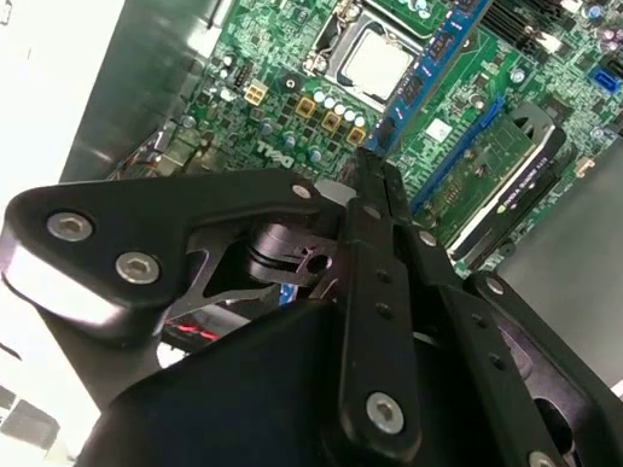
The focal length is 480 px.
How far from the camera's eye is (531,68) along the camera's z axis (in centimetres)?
27.4

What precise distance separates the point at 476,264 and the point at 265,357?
0.977ft

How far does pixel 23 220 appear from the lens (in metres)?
0.07

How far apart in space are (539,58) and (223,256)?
0.23 metres

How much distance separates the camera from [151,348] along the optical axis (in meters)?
0.08

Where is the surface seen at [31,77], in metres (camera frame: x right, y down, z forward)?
(-0.090, -0.050, 0.156)

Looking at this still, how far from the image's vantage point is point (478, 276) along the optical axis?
0.13 metres

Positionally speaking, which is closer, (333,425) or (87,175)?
(333,425)

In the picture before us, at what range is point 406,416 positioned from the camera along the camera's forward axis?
67 mm

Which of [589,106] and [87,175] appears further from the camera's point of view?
[589,106]

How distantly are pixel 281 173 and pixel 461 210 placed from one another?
6.59 inches

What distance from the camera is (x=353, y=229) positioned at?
118 mm

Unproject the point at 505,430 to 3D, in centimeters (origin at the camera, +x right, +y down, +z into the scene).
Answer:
(2.9, 3.0, 7.1)

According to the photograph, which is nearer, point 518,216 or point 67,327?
point 67,327

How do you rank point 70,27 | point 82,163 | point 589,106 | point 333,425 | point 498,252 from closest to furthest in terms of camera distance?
1. point 333,425
2. point 70,27
3. point 82,163
4. point 589,106
5. point 498,252

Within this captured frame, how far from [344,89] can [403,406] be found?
0.24m

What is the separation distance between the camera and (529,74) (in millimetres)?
276

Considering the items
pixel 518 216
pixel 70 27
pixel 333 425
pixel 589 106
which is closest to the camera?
pixel 333 425

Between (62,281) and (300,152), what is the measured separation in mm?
252

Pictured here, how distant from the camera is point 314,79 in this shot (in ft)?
0.94

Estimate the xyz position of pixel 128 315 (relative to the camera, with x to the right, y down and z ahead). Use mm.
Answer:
(-27, 12, 72)

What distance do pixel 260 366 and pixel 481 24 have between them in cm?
26.0

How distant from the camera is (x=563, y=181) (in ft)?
1.02
